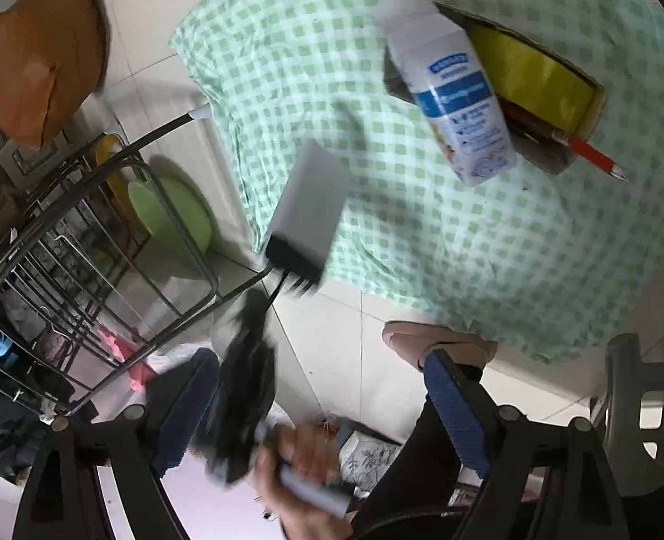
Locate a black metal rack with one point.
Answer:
(90, 265)

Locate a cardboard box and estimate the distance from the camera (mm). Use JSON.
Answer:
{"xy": [543, 147], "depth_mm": 171}

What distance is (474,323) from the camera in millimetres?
457

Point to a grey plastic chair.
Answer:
[647,398]

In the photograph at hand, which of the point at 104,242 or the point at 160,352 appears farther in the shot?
the point at 104,242

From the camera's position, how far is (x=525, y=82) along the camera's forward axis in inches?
4.93

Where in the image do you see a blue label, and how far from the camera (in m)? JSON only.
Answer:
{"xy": [454, 91], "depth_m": 0.131}

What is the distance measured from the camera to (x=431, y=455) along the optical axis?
0.35 metres

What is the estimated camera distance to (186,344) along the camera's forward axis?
61.1 centimetres

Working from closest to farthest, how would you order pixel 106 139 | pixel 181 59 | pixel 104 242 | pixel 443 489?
pixel 443 489 → pixel 181 59 → pixel 106 139 → pixel 104 242

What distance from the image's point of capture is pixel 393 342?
0.60m

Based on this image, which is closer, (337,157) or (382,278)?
(337,157)

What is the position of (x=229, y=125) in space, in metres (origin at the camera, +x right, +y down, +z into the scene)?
(-0.166, -0.239, 0.415)

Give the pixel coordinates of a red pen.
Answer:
(591, 154)

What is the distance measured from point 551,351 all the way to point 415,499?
1.054 feet

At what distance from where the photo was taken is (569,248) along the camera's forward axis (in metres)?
0.27

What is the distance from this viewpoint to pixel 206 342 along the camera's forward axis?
2.054 ft

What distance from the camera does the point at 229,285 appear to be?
809 mm

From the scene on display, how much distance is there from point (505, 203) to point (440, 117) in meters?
0.20

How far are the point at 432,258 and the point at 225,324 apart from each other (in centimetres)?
57.1

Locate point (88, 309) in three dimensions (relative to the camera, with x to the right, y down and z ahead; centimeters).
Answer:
(-74.2, 11.7, 65.1)

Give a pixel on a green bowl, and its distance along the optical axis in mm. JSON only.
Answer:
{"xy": [189, 209], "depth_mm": 683}

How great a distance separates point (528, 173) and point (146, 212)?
0.96m
